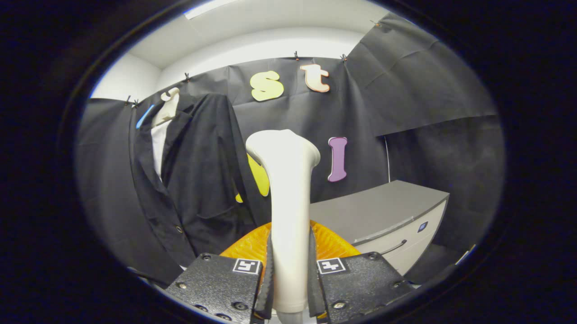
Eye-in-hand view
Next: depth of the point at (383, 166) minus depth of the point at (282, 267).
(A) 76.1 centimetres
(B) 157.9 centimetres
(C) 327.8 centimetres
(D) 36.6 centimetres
(A)
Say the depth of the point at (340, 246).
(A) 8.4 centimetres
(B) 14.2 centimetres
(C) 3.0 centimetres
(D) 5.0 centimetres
(A)
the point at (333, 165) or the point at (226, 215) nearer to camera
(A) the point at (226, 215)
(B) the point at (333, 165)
(A)
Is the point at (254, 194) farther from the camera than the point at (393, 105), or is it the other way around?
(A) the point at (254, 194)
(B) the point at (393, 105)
(B)
